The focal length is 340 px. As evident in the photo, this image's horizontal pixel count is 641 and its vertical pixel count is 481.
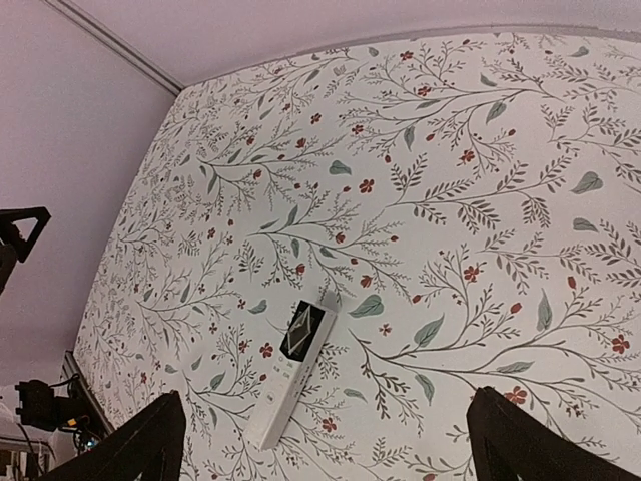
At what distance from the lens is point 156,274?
0.51 meters

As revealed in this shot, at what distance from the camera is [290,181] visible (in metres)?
0.41

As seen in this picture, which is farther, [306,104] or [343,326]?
[306,104]

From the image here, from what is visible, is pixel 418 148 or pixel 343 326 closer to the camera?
pixel 343 326

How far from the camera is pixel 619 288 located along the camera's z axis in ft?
0.62

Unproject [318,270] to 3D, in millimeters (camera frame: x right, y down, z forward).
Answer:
(-3, 32, 345)

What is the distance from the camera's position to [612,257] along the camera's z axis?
0.20 m

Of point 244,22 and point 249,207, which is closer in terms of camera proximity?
point 249,207

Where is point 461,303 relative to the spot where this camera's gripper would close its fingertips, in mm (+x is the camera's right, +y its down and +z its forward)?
(111, -1, 165)

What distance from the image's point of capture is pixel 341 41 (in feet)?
1.54

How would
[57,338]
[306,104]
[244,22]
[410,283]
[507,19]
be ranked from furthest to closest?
[57,338], [244,22], [306,104], [507,19], [410,283]

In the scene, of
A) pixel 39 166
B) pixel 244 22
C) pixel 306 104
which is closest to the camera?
pixel 306 104

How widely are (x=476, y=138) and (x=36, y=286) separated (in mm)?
877

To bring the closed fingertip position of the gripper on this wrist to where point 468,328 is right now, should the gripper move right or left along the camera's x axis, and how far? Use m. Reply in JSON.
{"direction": "right", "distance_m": 0.114}

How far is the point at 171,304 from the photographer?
0.46 meters

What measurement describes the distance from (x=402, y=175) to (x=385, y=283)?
0.357 ft

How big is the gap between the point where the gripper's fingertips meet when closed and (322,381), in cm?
22.1

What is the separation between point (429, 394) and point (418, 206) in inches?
6.57

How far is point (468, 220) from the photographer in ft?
0.91

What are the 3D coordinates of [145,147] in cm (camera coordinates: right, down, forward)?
(-44.3, -22.8, 76.0)

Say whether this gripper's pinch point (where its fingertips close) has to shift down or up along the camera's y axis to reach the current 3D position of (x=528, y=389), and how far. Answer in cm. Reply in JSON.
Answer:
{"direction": "down", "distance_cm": 5.9}

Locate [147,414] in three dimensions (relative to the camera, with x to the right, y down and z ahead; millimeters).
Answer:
(-47, 47, 76)

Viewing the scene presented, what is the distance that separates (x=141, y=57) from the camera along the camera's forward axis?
0.68 metres

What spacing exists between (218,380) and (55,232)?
57.4cm

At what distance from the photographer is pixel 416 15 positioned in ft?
1.25

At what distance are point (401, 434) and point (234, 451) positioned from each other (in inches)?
7.53

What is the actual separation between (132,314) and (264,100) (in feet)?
1.39
